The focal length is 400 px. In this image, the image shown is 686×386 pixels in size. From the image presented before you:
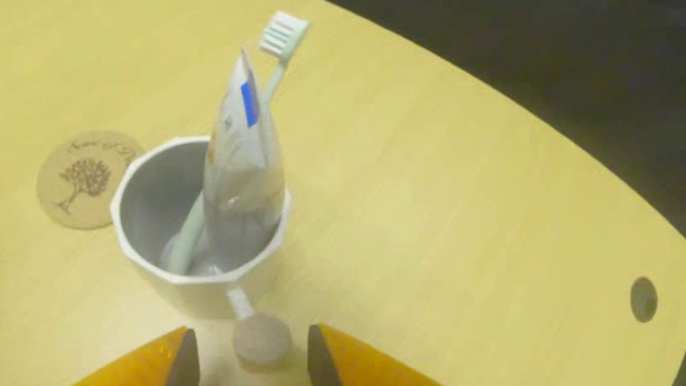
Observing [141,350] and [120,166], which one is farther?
[120,166]

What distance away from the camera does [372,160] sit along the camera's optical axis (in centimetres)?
32.5

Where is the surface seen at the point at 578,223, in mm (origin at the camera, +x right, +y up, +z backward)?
(236, -38, -335)

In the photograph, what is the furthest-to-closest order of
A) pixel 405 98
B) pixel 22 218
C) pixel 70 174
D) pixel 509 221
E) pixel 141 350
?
pixel 405 98
pixel 509 221
pixel 70 174
pixel 22 218
pixel 141 350

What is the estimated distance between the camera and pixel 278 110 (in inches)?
13.15

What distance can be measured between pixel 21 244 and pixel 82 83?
0.194 metres

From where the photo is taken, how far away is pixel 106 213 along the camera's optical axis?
246 millimetres

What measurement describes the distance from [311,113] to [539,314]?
0.278 metres

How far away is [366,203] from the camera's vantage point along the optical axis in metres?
0.300

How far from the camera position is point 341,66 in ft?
1.273

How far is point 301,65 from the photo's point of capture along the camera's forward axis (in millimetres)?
376

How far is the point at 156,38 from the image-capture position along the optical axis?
14.10 inches

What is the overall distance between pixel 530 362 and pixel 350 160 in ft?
0.788

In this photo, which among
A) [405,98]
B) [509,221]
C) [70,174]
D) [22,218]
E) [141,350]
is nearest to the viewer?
[141,350]

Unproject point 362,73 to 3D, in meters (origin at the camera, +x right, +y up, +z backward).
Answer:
(0.024, 0.139, -0.388)

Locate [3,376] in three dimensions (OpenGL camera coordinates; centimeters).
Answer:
(-21.7, -15.5, -16.0)

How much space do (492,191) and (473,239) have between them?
60 mm

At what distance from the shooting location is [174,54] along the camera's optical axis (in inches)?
13.77

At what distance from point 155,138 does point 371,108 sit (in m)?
0.198

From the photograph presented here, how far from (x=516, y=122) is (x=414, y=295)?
25.4cm

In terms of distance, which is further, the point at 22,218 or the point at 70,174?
the point at 70,174

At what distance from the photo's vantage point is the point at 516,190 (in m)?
0.341

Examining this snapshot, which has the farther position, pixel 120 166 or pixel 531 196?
pixel 531 196
